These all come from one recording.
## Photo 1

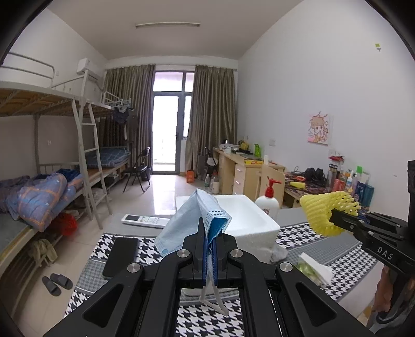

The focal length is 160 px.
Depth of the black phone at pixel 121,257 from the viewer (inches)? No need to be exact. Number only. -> 13
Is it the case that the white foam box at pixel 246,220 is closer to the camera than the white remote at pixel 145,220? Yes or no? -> yes
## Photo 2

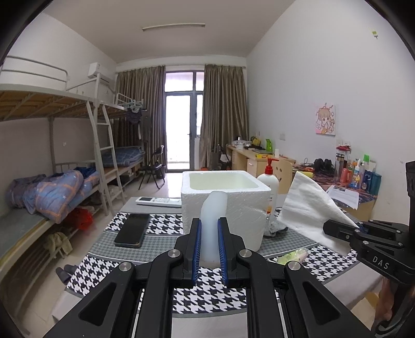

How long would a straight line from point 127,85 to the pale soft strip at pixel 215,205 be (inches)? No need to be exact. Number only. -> 168
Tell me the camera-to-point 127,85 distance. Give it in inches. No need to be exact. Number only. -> 120
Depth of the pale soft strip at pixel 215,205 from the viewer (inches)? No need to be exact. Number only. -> 5
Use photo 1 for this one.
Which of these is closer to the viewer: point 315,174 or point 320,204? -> point 320,204
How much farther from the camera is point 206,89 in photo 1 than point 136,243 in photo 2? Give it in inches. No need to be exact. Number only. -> 114
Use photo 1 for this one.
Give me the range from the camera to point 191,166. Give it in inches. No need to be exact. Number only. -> 144
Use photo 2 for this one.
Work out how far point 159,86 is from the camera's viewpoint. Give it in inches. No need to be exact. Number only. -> 126
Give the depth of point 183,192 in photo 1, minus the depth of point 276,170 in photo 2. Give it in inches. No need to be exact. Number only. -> 62
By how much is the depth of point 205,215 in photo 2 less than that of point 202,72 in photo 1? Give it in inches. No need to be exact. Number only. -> 118
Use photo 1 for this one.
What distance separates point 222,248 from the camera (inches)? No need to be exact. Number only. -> 3
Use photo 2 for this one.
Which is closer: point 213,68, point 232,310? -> point 232,310
